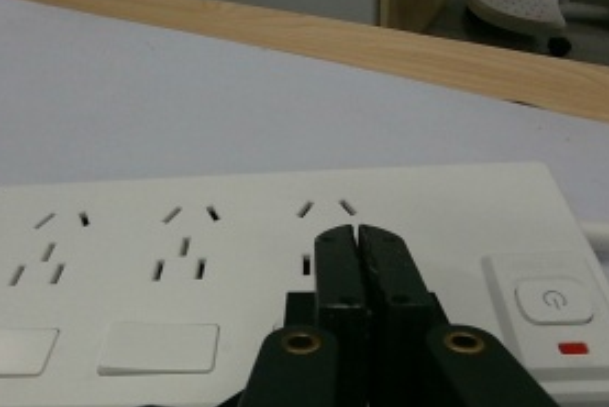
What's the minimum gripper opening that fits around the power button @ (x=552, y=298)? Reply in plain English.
The real-world width of the power button @ (x=552, y=298) is close to 0.018 meters.
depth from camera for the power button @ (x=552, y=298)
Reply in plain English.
Along the camera's viewing axis, the power button @ (x=552, y=298) is 0.124 meters out.
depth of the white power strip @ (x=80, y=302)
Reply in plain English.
By my estimate, the white power strip @ (x=80, y=302) is 0.135 meters from the camera.
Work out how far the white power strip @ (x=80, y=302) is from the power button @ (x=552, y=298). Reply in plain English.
The estimated distance from the power button @ (x=552, y=298) to the white power strip @ (x=80, y=302) is 0.129 meters.
